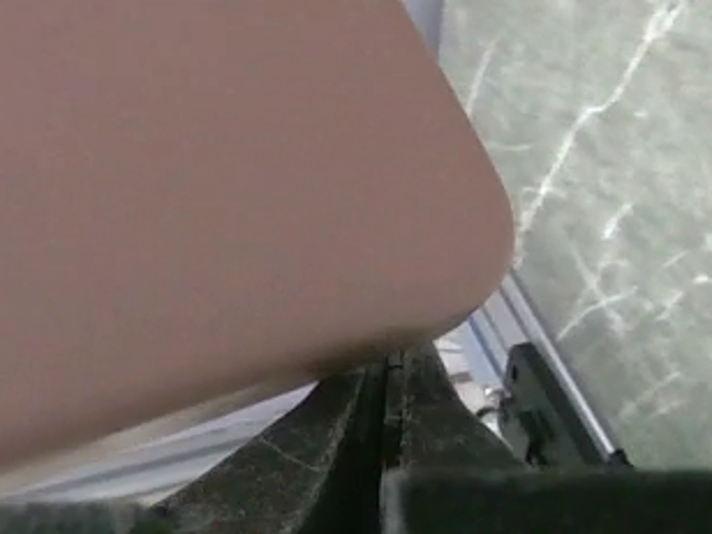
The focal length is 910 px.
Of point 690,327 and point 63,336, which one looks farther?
point 690,327

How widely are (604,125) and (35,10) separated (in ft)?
0.887

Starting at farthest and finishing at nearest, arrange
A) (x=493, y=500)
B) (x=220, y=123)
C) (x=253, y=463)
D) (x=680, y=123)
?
(x=680, y=123) > (x=220, y=123) > (x=253, y=463) > (x=493, y=500)

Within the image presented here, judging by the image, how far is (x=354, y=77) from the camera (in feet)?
0.412

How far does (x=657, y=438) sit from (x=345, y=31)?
275mm

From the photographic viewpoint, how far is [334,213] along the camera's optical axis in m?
0.114

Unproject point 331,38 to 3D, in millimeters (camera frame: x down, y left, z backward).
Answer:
(-32, 3, -128)

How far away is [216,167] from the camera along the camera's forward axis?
112 millimetres

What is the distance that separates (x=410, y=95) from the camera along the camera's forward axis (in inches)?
5.00

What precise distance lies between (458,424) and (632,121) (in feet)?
0.840

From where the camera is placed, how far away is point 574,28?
35.7cm

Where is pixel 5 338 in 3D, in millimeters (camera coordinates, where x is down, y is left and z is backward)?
(7, 35, -95)

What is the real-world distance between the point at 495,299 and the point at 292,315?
15.62 inches

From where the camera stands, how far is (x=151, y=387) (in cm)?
9.8

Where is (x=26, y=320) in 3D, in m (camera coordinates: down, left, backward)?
(0.005, 0.034, -0.097)

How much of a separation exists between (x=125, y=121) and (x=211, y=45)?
17mm

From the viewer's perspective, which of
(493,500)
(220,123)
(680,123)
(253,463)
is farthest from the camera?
(680,123)

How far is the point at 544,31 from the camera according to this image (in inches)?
15.03

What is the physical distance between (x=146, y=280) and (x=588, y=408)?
0.338 meters

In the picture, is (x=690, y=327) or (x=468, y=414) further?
(x=690, y=327)

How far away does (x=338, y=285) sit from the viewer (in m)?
0.110

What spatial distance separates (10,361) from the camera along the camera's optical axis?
0.094 m
